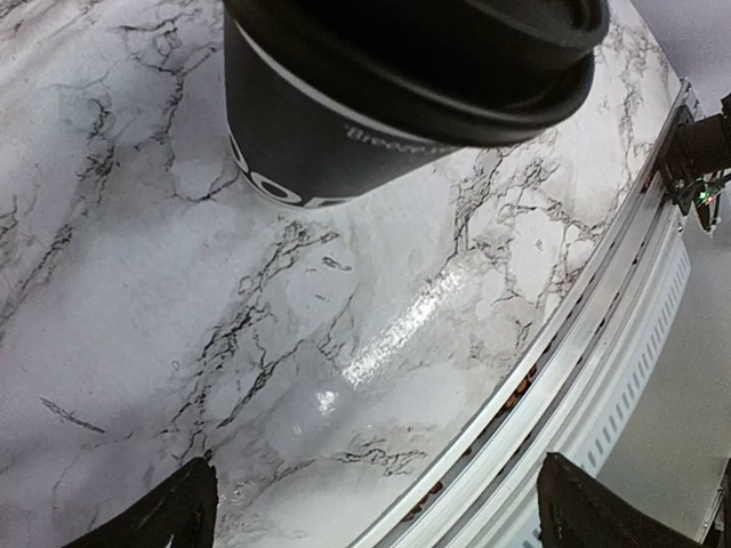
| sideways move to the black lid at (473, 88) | right: 0.6 inches |
